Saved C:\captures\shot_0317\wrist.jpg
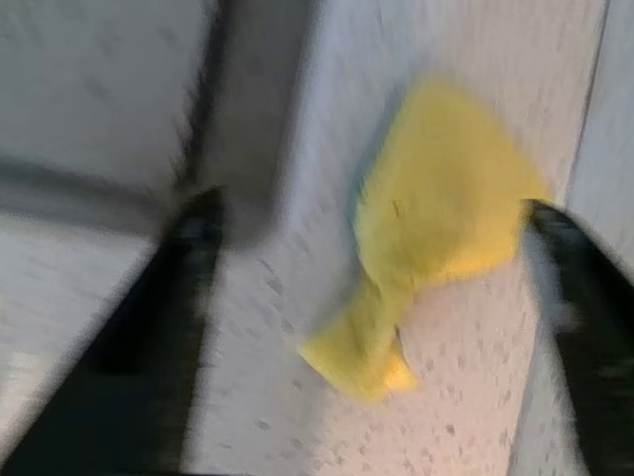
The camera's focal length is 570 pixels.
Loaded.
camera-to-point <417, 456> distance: 8.0in
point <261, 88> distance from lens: 7.4in
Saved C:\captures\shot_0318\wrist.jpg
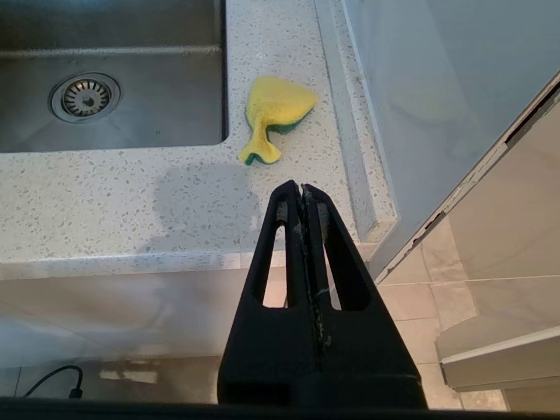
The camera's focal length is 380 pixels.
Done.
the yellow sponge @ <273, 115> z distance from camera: 12.9in
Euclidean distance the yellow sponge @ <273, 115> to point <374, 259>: 6.0in
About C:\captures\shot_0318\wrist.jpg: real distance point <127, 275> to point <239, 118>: 6.7in
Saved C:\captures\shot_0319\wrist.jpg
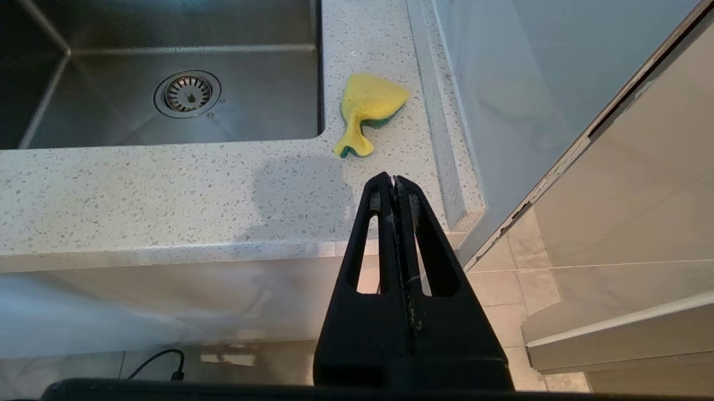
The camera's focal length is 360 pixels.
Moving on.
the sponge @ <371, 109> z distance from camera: 13.0in
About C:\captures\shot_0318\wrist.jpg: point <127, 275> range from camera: 12.3in
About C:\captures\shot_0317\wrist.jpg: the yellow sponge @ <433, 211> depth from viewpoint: 7.0in
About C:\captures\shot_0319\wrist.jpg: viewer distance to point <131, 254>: 11.5in
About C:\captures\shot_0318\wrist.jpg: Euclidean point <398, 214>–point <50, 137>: 22.4in
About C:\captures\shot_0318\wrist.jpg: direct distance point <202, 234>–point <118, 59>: 21.4in
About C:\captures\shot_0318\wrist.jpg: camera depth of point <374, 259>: 13.2in
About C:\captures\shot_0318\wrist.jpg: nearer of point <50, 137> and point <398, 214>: point <398, 214>
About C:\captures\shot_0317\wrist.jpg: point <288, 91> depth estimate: 7.5in
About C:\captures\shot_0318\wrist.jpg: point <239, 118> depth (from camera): 13.9in
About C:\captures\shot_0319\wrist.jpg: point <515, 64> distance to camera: 8.8in
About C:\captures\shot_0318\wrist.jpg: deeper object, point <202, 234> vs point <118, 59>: point <118, 59>
